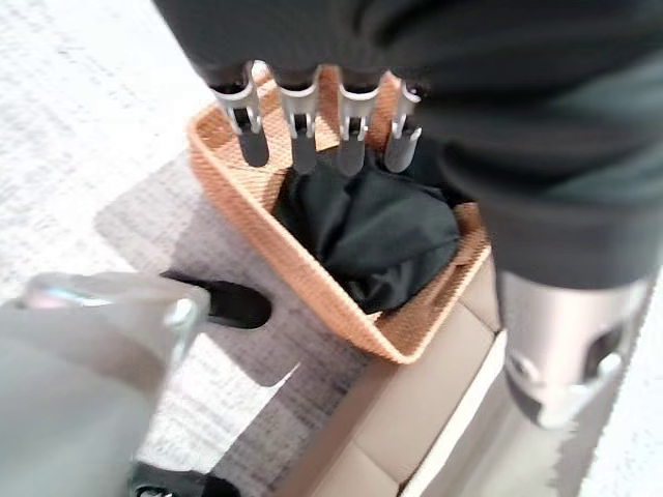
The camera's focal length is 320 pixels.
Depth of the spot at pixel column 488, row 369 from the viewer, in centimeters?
About 44.8 cm.

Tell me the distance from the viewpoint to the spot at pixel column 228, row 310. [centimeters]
About 54.7 cm.

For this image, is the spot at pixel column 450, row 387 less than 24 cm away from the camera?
No.

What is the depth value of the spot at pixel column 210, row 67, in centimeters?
About 8.6 cm.

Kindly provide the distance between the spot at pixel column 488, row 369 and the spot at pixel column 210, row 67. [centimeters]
About 47.7 cm.

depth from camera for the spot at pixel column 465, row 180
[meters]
About 0.068 m.

